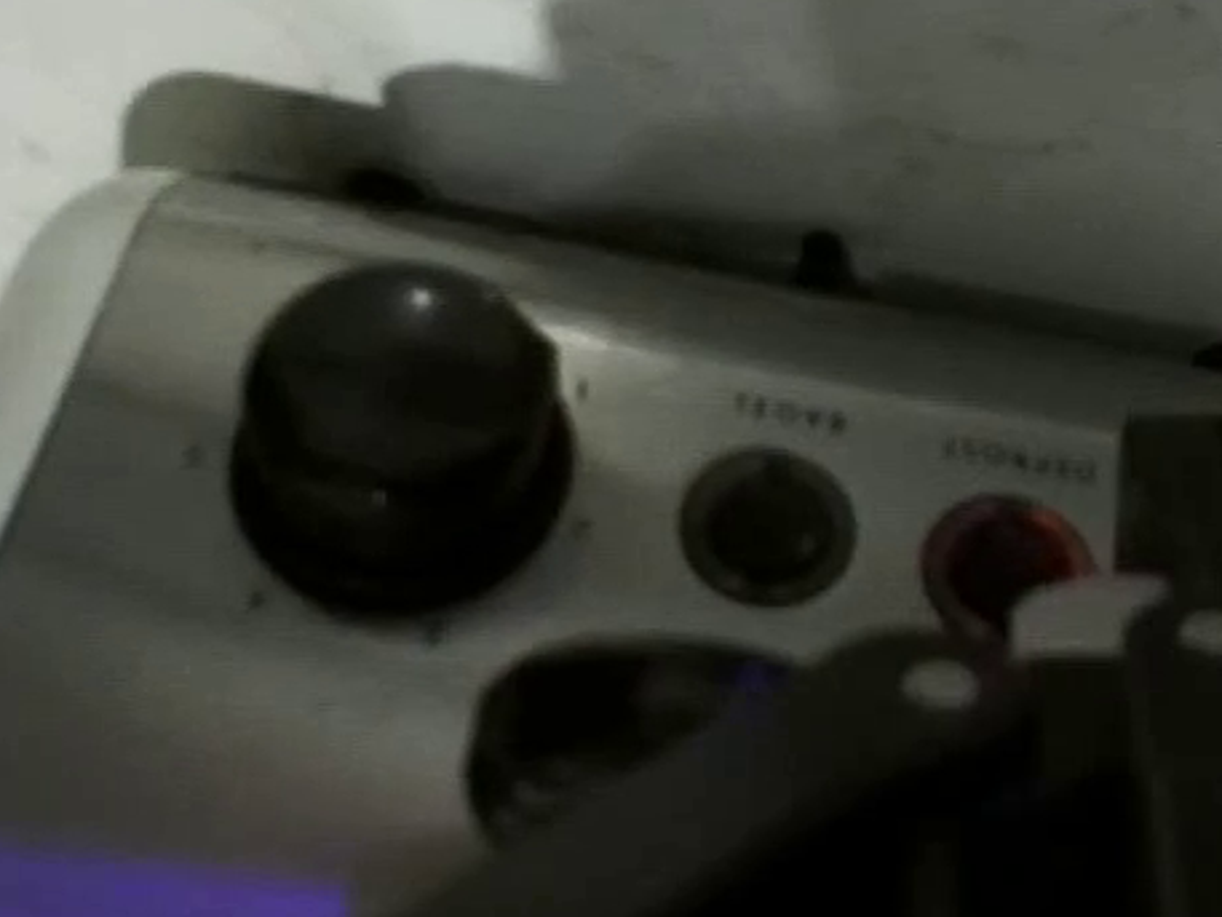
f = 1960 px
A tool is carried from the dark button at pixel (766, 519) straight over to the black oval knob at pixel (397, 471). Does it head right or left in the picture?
left
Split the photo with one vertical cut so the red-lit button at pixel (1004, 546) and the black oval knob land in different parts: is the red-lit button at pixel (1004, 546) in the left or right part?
right
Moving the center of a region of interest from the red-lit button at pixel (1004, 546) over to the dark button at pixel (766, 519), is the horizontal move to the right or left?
left
